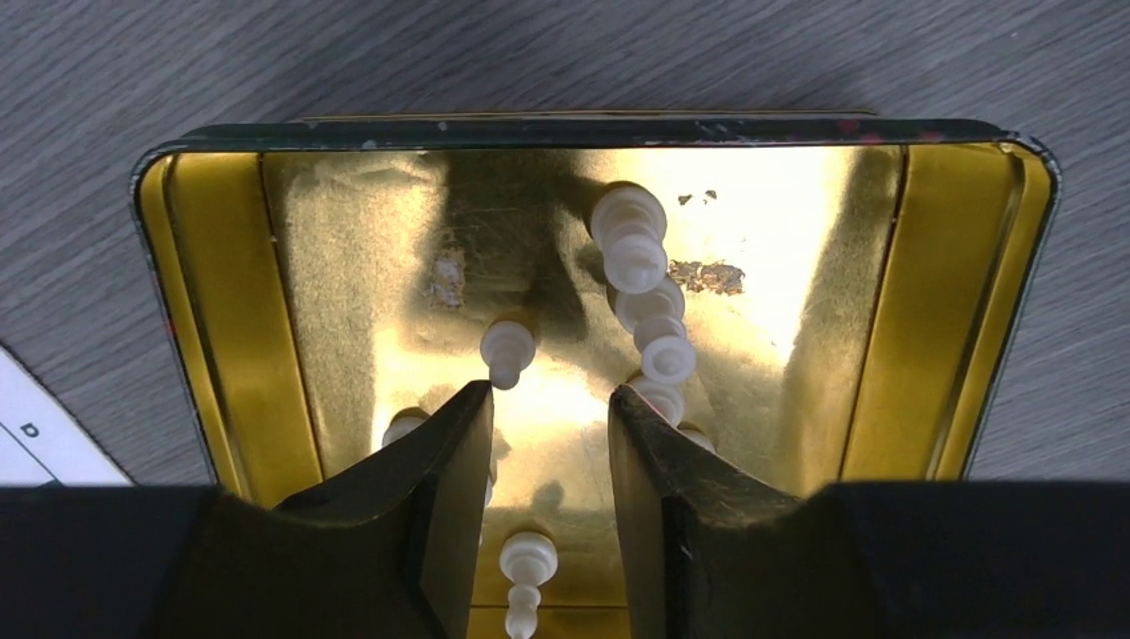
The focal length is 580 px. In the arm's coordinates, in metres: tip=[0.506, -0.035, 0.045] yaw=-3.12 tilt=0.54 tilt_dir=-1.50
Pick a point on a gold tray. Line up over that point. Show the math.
Gold tray: at (355, 238)
Spot straight below the gripper: (550, 359)
Offset right in the picture ≈ -0.053 m
Offset up in the picture ≈ 0.037 m
Picture right, in the arm's axes = (cos(yaw), sin(yaw)) = (cos(-3.12), sin(-3.12)) = (-1.000, -0.022)
Picture up, in the arm's axes = (-sin(yaw), cos(yaw)) = (0.022, -1.000)
Move = offset right × picture right + offset up × picture up = -0.053 × (-1.000, -0.022) + 0.037 × (0.022, -1.000) = (0.054, -0.036) m
New position = tip + move = (0.506, -0.035) + (0.054, -0.036) = (0.560, -0.071) m
Distance to move = √(0.054² + (-0.036)²) = 0.065 m
Lined up before the move (within 0.02 m)? 0.065 ≥ 0.02, so no
